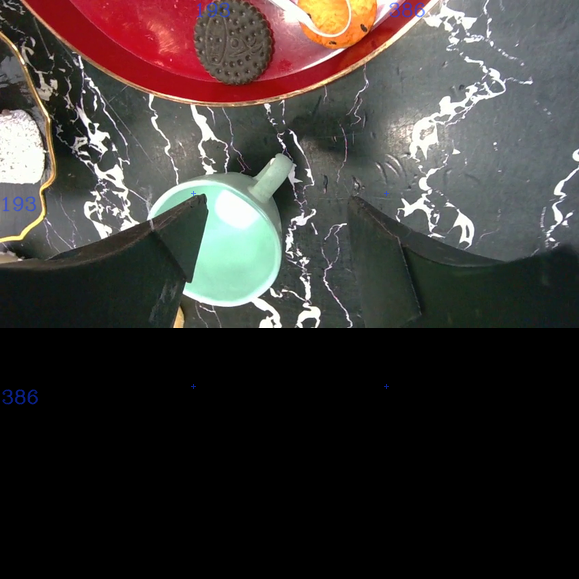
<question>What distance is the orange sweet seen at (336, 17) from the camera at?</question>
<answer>Around 15.7 centimeters.</answer>
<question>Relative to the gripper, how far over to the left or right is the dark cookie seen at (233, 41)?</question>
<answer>It comes to 2.5 centimeters to the left.</answer>
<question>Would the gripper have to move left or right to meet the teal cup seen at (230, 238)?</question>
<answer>For the teal cup seen at (230, 238), it's left.</answer>
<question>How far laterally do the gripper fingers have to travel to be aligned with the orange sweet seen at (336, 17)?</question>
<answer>3.3 centimeters to the right, more or less.</answer>
